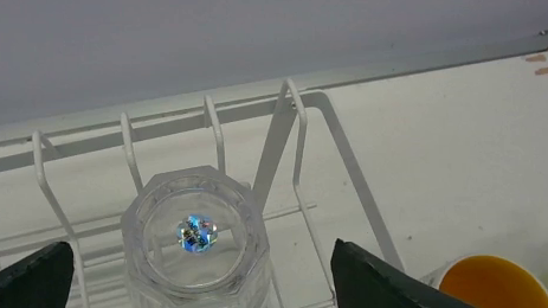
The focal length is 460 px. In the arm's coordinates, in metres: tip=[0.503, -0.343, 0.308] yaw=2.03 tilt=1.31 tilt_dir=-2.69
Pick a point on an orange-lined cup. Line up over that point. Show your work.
Orange-lined cup: at (500, 292)
Where the gripper would land: (198, 274)
Offset right in the picture ≈ 0.220 m
Offset up in the picture ≈ 0.043 m (measured parallel to the ground, though from here the point appears below the landing spot)
Picture right, in the arm's axes = (cos(yaw), sin(yaw)) = (cos(2.03), sin(2.03)) = (-0.443, 0.896)
Picture up, in the arm's axes = (-sin(yaw), cos(yaw)) = (-0.896, -0.443)
Move = offset right * picture right + offset up * picture up = 0.220 * (-0.443, 0.896) + 0.043 * (-0.896, -0.443) = (-0.136, 0.178) m
Goal = tip + move = (0.503, -0.343) + (-0.136, 0.178) = (0.367, -0.165) m
Distance to move = sqrt((-0.136)^2 + 0.178^2) = 0.224 m
Already lined up (within 0.02 m)? 0.224 >= 0.02, so no
